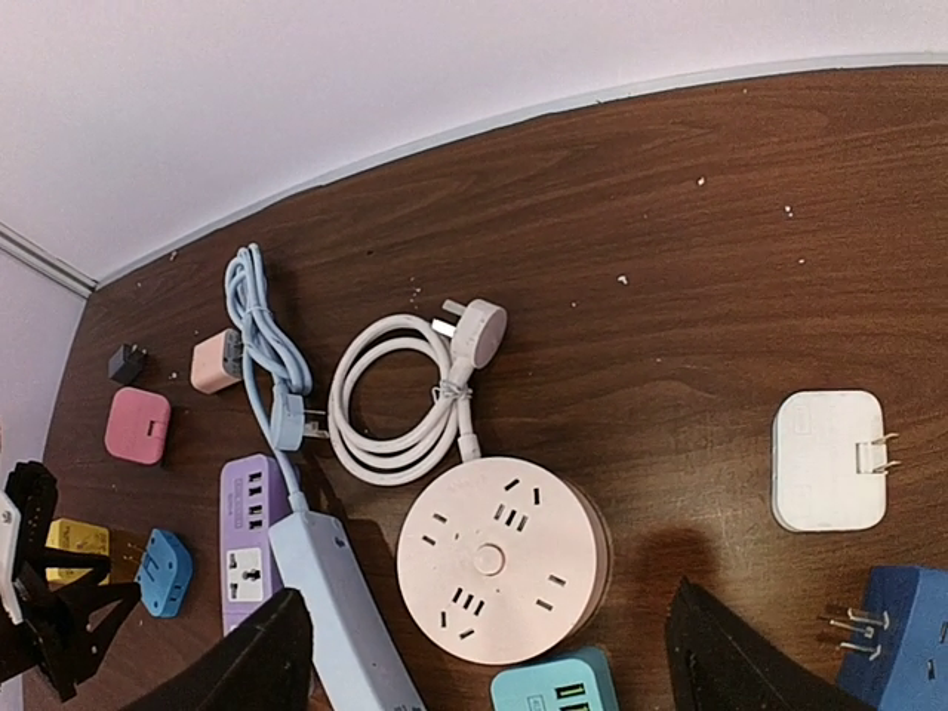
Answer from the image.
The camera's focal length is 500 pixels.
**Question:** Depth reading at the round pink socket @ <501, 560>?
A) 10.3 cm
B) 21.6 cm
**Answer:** B

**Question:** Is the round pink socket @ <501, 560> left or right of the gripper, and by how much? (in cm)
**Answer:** 0.7 cm to the right

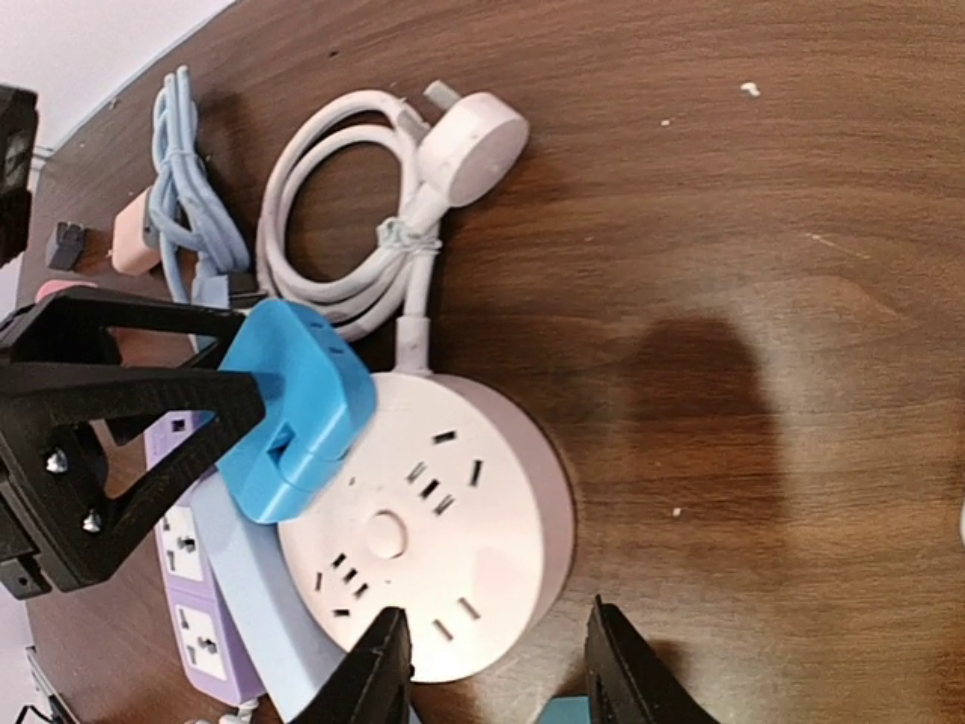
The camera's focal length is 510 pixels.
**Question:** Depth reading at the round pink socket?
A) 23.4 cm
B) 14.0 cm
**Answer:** B

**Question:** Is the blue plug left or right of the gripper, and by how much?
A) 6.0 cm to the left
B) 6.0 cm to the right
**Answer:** A

